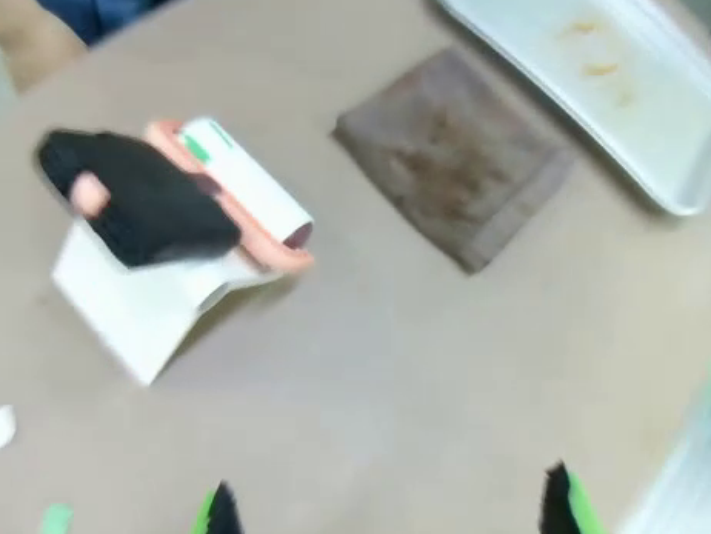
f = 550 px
depth from camera for pixel (102, 334)
[mm]

336 millimeters.

Which is closer: pixel (307, 157), pixel (577, 56)?

Pixel (307, 157).

Pixel (613, 359) — depth? [mm]

430 millimeters.

Which would the camera see as farther away: pixel (337, 248) or pixel (168, 239)?

Pixel (337, 248).

Estimate the camera's range to pixel (197, 77). [mm]

427 millimeters.

